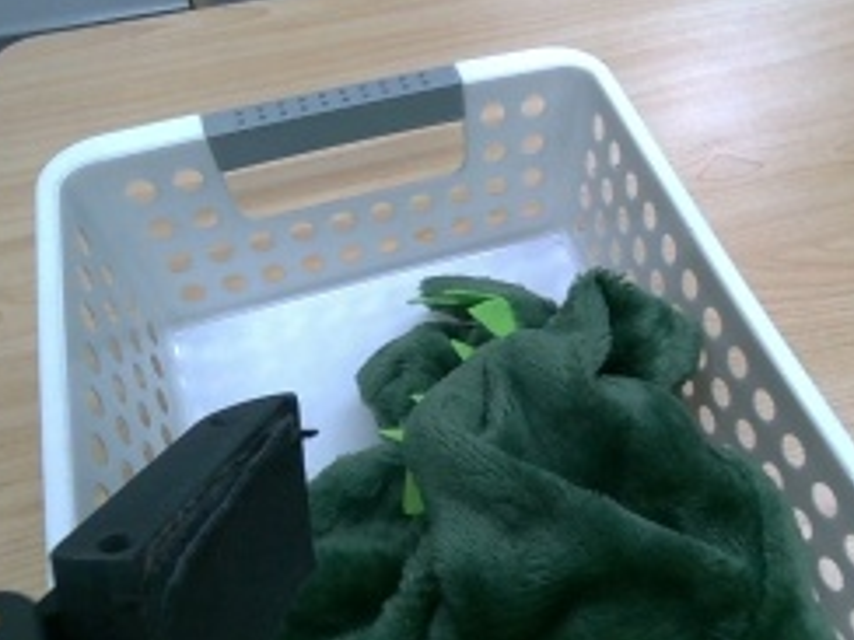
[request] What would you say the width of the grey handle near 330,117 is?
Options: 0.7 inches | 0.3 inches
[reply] 0.7 inches
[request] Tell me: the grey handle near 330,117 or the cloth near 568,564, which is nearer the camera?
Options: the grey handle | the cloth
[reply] the cloth
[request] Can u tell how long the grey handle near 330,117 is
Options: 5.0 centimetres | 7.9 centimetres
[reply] 7.9 centimetres
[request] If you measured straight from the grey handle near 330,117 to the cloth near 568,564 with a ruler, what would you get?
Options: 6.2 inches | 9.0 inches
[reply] 6.2 inches
